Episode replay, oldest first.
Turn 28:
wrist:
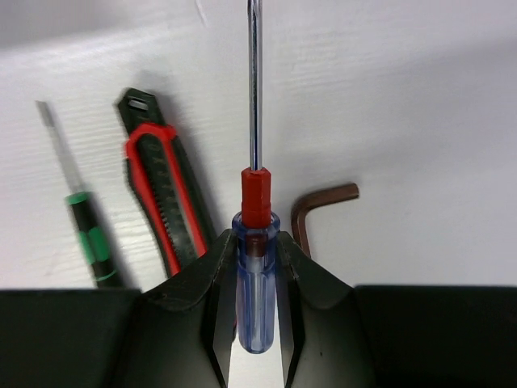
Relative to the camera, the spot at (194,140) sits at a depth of 16.8 cm.
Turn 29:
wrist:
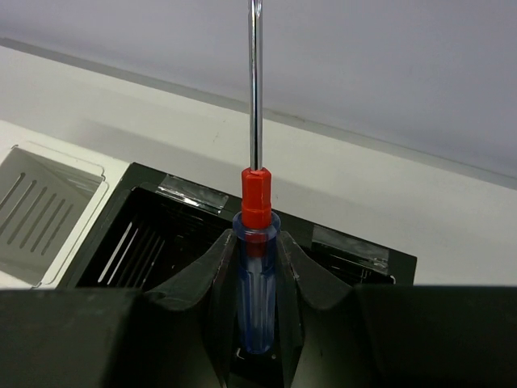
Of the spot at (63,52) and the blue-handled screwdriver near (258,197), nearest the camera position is the blue-handled screwdriver near (258,197).
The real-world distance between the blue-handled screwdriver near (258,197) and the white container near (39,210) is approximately 22.5 cm.
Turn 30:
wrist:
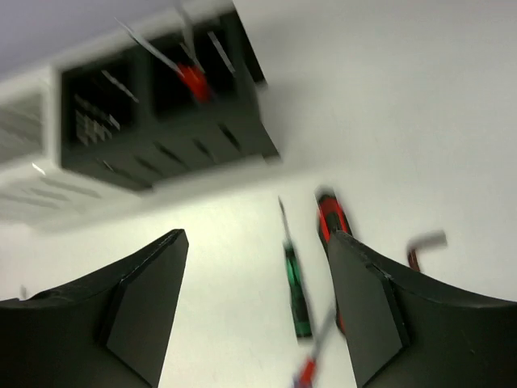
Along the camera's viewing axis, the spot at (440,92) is 33.7 cm out.
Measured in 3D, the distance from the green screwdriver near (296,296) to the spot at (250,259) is 6.4 cm.
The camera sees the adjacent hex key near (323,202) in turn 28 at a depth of 17.7 cm.
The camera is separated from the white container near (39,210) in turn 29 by 25.7 cm.
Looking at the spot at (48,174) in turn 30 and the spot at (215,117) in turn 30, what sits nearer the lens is the spot at (215,117) in turn 30.
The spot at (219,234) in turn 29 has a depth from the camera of 23.0 cm.
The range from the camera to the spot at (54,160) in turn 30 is 28.8 cm.
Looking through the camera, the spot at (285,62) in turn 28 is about 15.4 cm away.
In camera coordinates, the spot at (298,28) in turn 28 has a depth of 14.9 cm.
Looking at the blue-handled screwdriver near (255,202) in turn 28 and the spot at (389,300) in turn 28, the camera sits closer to the spot at (389,300) in turn 28.
